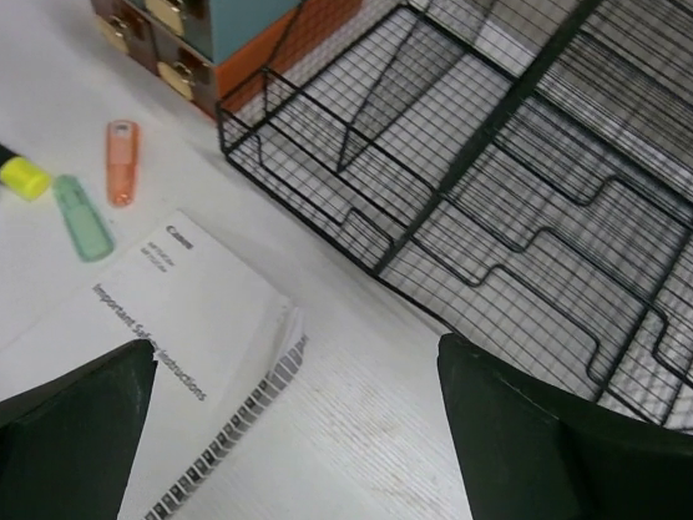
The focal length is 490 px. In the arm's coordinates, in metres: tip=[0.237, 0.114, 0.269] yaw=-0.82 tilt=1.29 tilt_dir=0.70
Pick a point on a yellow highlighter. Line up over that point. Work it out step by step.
Yellow highlighter: pixel (26, 180)
Going straight down, the gripper lands at: (259, 440)
Error right in the picture ≈ -0.203 m
Error up in the picture ≈ 0.206 m
Picture right, in the arm's axes = (cos(yaw), sin(yaw)) = (cos(-0.82), sin(-0.82)) = (0.682, -0.731)
Picture up, in the arm's axes = (-sin(yaw), cos(yaw)) = (0.731, 0.682)
Move = error right · picture right + error up · picture up = -0.203 · (0.682, -0.731) + 0.206 · (0.731, 0.682) = (0.012, 0.289) m
Goal = tip + move = (0.237, 0.114) + (0.012, 0.289) = (0.249, 0.403) m
Distance to move = √(0.012² + 0.289²) = 0.289 m
Lined up already (within 0.02 m)? 0.289 ≥ 0.02, so no
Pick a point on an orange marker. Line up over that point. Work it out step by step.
Orange marker: pixel (120, 131)
Going straight down, the gripper lands at: (259, 440)
Error right in the picture ≈ -0.135 m
Error up in the picture ≈ 0.263 m
Picture right, in the arm's axes = (cos(yaw), sin(yaw)) = (cos(-0.82), sin(-0.82)) = (0.682, -0.731)
Picture up, in the arm's axes = (-sin(yaw), cos(yaw)) = (0.731, 0.682)
Move = error right · picture right + error up · picture up = -0.135 · (0.682, -0.731) + 0.263 · (0.731, 0.682) = (0.100, 0.278) m
Goal = tip + move = (0.237, 0.114) + (0.100, 0.278) = (0.337, 0.392) m
Distance to move = √(0.100² + 0.278²) = 0.295 m
Lined up already (within 0.02 m)? 0.295 ≥ 0.02, so no
